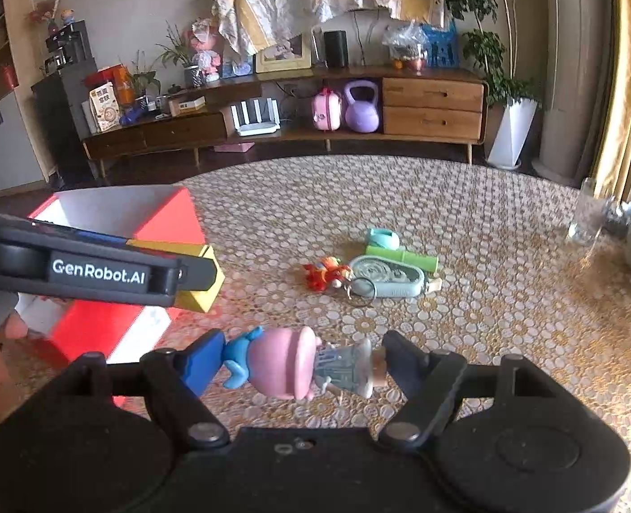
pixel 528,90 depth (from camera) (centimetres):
126
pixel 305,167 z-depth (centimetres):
57
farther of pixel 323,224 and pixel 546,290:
pixel 323,224
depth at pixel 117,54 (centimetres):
173
